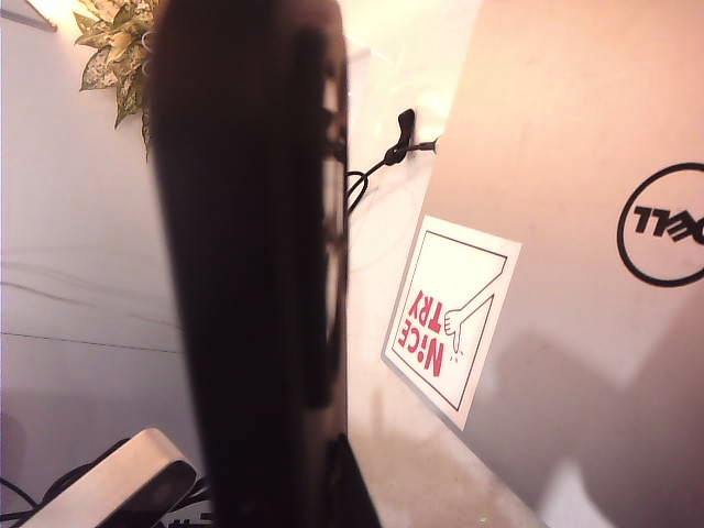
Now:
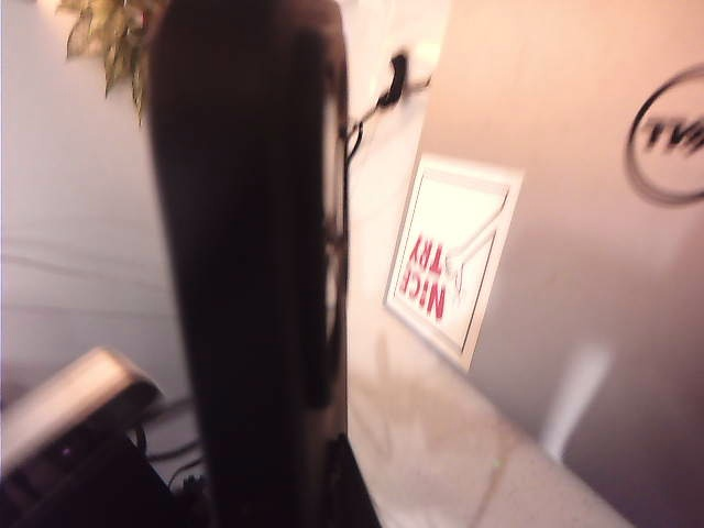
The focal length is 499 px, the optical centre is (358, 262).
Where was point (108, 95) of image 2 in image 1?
[118, 125]
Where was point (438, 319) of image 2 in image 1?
[435, 375]
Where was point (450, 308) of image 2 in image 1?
[447, 365]
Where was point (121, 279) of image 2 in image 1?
[119, 309]
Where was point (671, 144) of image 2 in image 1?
[657, 232]
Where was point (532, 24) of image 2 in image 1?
[533, 104]
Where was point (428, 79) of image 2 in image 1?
[435, 140]
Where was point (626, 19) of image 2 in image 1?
[620, 109]
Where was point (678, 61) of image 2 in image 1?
[667, 153]
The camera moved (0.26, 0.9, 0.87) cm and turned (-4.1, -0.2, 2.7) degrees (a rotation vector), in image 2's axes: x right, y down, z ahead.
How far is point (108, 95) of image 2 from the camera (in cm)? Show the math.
Match in image 1: (118, 125)
Lens distortion: small
With the camera's turn undone = (118, 125) rotated by (4.1, 0.2, -2.7) degrees = (108, 98)
Shift in y = 98 - 95 = 3 px, too small to triangulate
Estimated depth ≈ 97.7 cm
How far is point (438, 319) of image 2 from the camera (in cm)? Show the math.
Match in image 1: (435, 375)
Lens distortion: small
With the camera's turn undone = (435, 375) rotated by (4.1, 0.2, -2.7) degrees = (440, 334)
Shift in y = 334 - 319 = 15 px
Pixels from centre = 334 - 262 = 72 px
Depth = (focal length × move down - pixels from centre × move ahead) / shift = (499 × 0.9 - 72 × 0.87) / 15 = (449.1 - 62.64) / 15 = 386.46 / 15 = 25.8 cm
